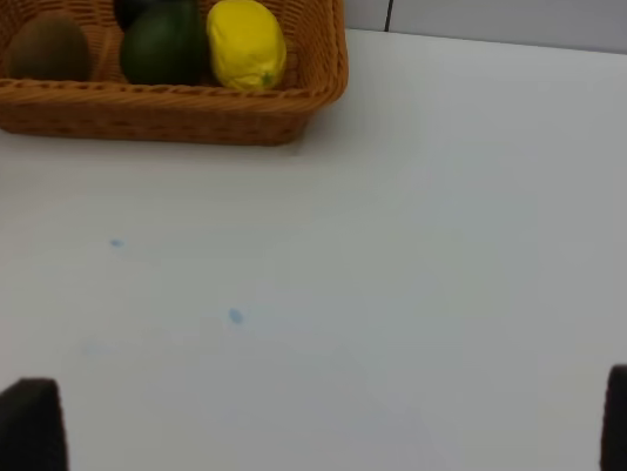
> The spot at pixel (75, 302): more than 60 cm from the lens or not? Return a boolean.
False
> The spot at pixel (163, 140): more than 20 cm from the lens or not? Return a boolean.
True
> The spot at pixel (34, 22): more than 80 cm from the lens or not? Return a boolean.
False
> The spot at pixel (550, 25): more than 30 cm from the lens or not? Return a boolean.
True
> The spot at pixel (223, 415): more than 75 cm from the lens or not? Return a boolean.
False
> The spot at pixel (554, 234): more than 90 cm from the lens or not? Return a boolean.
False
